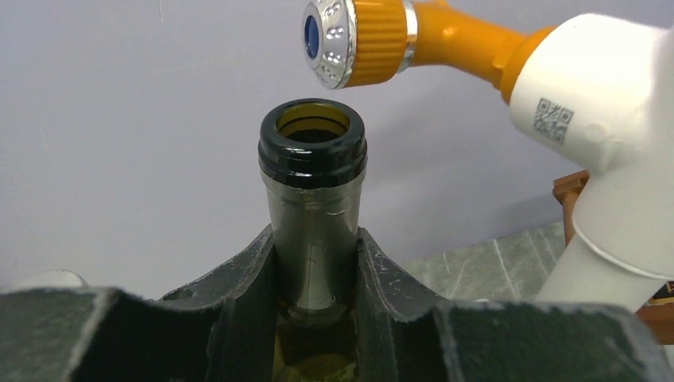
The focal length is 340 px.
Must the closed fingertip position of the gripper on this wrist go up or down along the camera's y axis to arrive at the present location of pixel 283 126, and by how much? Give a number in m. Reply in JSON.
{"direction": "up", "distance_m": 0.035}

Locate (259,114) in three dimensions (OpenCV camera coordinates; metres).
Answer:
(-0.059, -0.060, 0.263)

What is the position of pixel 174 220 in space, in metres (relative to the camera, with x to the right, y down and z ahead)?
(-0.145, 0.024, 0.306)

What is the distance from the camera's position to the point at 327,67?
4.91 inches

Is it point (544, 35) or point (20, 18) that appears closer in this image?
point (544, 35)

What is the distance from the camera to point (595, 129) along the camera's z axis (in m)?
0.085

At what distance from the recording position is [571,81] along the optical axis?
88 millimetres

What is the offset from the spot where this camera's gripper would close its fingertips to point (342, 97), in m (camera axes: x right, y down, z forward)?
(0.011, -0.093, 0.122)

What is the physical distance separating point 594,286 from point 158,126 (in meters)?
0.267

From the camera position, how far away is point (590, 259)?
10.2 centimetres

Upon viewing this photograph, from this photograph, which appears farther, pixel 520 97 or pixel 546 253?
pixel 546 253

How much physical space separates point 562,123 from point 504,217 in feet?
1.158

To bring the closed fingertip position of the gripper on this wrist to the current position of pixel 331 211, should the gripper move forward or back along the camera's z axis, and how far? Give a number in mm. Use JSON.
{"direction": "back", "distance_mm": 59}

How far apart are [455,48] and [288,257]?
100 millimetres

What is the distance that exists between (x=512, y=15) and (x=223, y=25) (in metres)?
0.213

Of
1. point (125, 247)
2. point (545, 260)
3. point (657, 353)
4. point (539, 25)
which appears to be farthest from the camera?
point (545, 260)

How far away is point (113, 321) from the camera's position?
38 millimetres

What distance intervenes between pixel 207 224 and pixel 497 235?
344mm

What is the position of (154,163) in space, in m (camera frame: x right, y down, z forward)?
(-0.142, -0.023, 0.268)

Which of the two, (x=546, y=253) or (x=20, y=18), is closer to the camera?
(x=20, y=18)

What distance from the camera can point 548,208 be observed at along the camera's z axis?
424 mm

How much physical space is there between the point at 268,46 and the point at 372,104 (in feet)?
0.307

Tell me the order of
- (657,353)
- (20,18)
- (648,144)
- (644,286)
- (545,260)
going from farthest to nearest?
(545,260)
(20,18)
(644,286)
(648,144)
(657,353)

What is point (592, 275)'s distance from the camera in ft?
0.339

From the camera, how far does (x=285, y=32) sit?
230mm

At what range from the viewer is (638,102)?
77 mm

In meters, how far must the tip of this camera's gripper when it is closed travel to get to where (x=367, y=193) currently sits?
0.195
